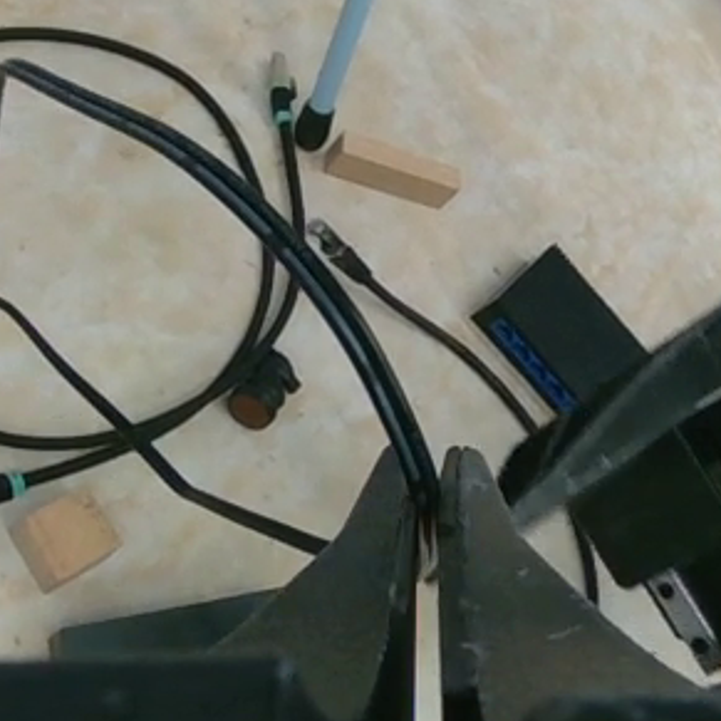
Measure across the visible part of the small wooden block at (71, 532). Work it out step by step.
Real size ≈ 3.6 cm
Edges: (25, 564), (101, 513)
Size in the image = √((101 − 25)² + (564 − 513)²) = 92 px
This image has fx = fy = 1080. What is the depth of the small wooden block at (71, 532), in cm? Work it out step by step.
Depth = focal length × real size / size in the image = 1080 × 3.6 / 92 = 42.3 cm
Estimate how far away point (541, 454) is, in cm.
32.8
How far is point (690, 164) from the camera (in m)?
0.776
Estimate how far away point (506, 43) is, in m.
0.729
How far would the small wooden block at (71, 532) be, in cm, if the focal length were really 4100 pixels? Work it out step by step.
Depth = focal length × real size / size in the image = 4100 × 3.6 / 92 = 160.4 cm
